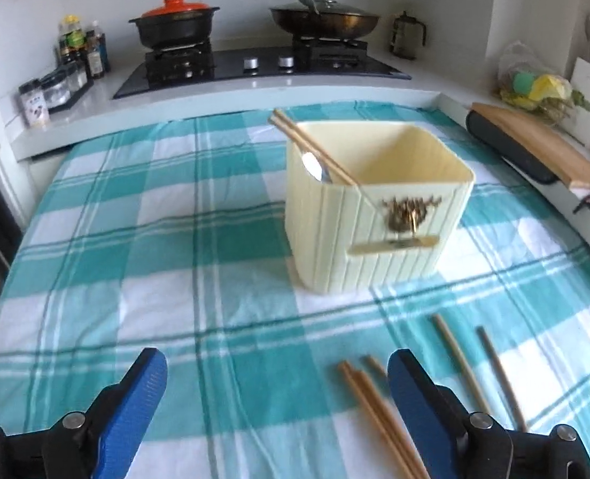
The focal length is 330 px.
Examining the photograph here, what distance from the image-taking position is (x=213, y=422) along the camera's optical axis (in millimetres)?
221

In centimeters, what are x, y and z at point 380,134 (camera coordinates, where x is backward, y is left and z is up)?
(-35.0, -9.7, 11.9)

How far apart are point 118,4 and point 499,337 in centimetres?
132.2

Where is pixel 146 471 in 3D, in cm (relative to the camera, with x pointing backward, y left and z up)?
(-18.4, 11.0, -17.2)

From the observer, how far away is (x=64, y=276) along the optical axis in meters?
0.32

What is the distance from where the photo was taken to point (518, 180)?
53.1 centimetres

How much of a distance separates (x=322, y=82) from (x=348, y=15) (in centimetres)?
24.6

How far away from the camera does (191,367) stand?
255mm

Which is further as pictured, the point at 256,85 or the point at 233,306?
the point at 256,85

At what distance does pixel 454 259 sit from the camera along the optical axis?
365 millimetres

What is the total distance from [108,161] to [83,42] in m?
0.64

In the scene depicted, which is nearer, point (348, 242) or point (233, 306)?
point (348, 242)

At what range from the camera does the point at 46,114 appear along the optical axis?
566mm

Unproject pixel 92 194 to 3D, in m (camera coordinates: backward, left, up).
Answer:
(-0.443, 0.314, 0.077)

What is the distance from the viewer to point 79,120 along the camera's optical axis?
0.55 meters

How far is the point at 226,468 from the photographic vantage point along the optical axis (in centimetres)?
19.4

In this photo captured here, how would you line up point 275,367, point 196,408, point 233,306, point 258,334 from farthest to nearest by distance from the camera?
point 233,306 → point 258,334 → point 275,367 → point 196,408

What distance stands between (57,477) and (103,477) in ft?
0.04

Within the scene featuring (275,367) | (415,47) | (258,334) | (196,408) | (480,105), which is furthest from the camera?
(415,47)

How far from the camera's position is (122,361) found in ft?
0.83

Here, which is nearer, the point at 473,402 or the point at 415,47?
the point at 473,402

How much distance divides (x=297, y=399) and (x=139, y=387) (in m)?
0.18

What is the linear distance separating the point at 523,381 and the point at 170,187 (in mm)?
502
